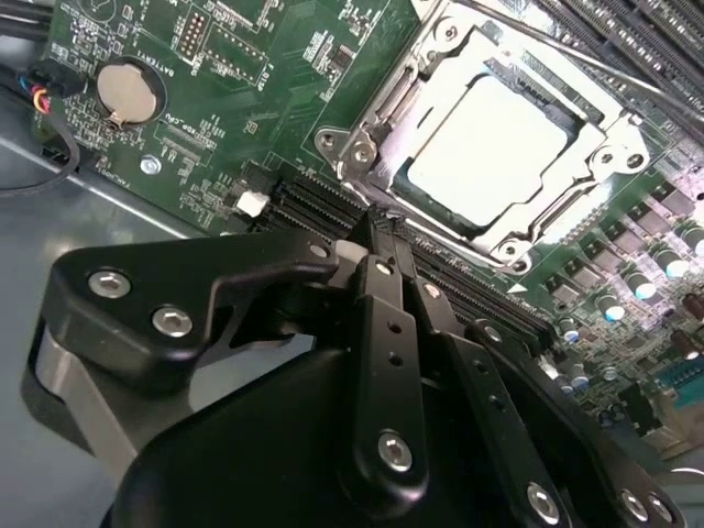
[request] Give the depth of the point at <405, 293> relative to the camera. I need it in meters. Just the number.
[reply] 0.127
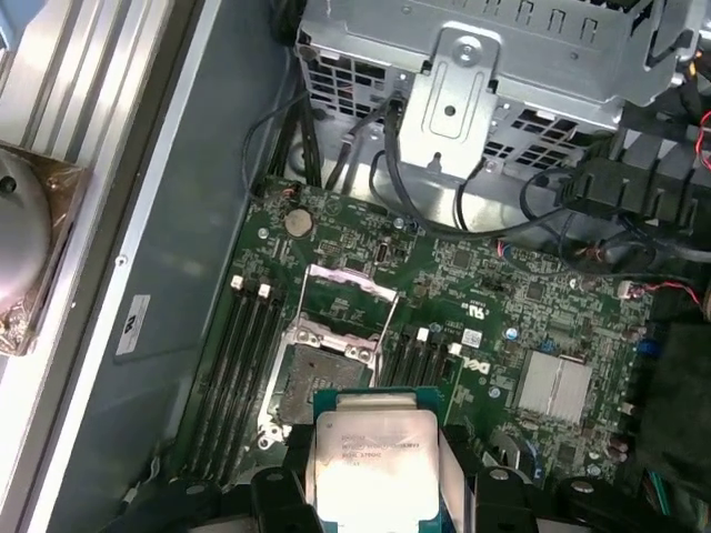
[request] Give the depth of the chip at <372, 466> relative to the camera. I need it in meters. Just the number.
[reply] 0.152
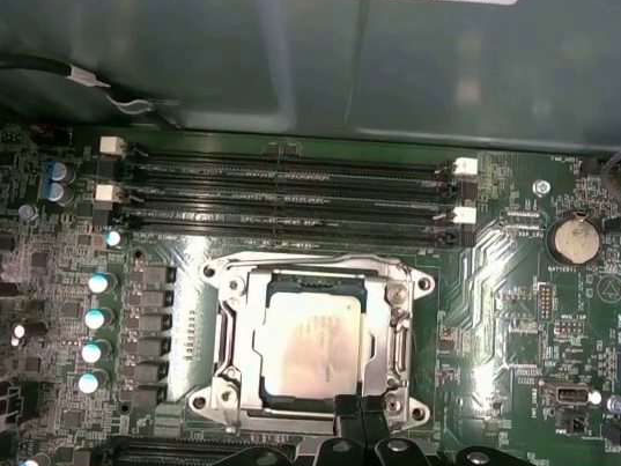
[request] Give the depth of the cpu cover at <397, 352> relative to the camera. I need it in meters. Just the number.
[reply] 0.191
